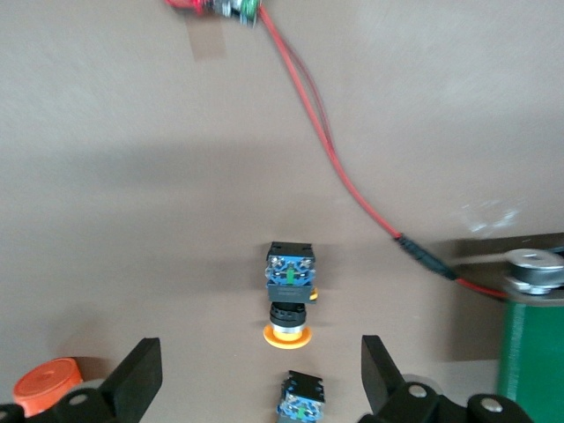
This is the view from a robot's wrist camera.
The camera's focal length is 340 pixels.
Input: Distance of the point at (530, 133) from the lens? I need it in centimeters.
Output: Around 24.4 cm.
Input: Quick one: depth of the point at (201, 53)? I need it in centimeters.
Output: Approximately 23.4 cm.
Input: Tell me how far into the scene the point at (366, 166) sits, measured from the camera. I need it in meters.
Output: That's 0.254 m.
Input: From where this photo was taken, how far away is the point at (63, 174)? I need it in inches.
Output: Somewhere near 10.3 in.
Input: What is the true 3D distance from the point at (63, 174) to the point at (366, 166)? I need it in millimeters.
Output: Estimated: 232 mm.
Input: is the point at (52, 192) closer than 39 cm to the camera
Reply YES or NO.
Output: YES.
